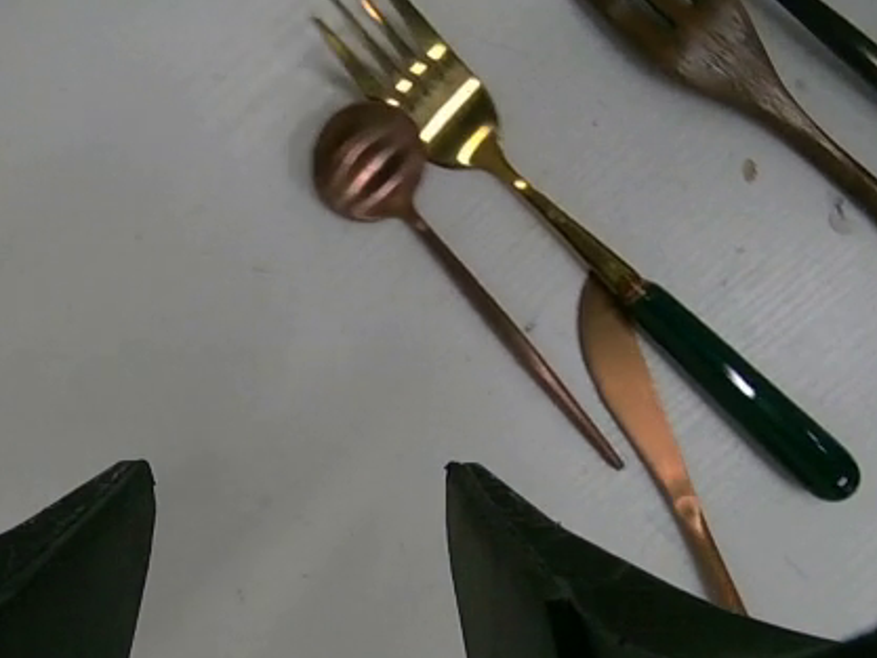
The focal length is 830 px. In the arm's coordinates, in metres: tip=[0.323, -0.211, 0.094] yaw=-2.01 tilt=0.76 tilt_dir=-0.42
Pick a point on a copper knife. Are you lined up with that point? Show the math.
Copper knife: at (657, 444)
Going straight down, the gripper lands at: (310, 413)
Offset right in the image: about 0.096 m
Offset up in the image: about -0.010 m
Image right, in the arm's axes = (cos(yaw), sin(yaw)) = (cos(-2.01), sin(-2.01)) = (-0.425, -0.905)
Image up, in the arm's axes = (-sin(yaw), cos(yaw)) = (0.905, -0.425)
Move = offset right * image right + offset up * image up = 0.096 * (-0.425, -0.905) + (-0.010) * (0.905, -0.425) = (-0.050, -0.083) m
Goal = tip + move = (0.323, -0.211) + (-0.050, -0.083) = (0.273, -0.294) m
Length of the move = sqrt((-0.050)^2 + (-0.083)^2) = 0.097 m
Lined up (within 0.02 m)? 0.097 >= 0.02, so no
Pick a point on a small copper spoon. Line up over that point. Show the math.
Small copper spoon: at (478, 295)
Going straight down, the gripper lands at: (310, 413)
Offset right in the image: about 0.046 m
Offset up in the image: about 0.032 m
Image right, in the arm's axes = (cos(yaw), sin(yaw)) = (cos(-2.01), sin(-2.01)) = (-0.425, -0.905)
Image up, in the arm's axes = (-sin(yaw), cos(yaw)) = (0.905, -0.425)
Move = offset right * image right + offset up * image up = 0.046 * (-0.425, -0.905) + 0.032 * (0.905, -0.425) = (0.009, -0.055) m
Goal = tip + move = (0.323, -0.211) + (0.009, -0.055) = (0.332, -0.266) m
Length of the move = sqrt(0.009^2 + (-0.055)^2) = 0.056 m
Lined up to begin with (within 0.02 m)? 0.056 >= 0.02, so no
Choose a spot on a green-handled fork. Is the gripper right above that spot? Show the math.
Green-handled fork: at (594, 261)
Going straight down, the gripper lands at: (310, 413)
Offset right in the image: about 0.076 m
Offset up in the image: about 0.040 m
Image right, in the arm's axes = (cos(yaw), sin(yaw)) = (cos(-2.01), sin(-2.01)) = (-0.425, -0.905)
Image up, in the arm's axes = (-sin(yaw), cos(yaw)) = (0.905, -0.425)
Move = offset right * image right + offset up * image up = 0.076 * (-0.425, -0.905) + 0.040 * (0.905, -0.425) = (0.004, -0.086) m
Goal = tip + move = (0.323, -0.211) + (0.004, -0.086) = (0.327, -0.297) m
Length of the move = sqrt(0.004^2 + (-0.086)^2) = 0.086 m
Lined up (within 0.02 m)? 0.086 >= 0.02, so no
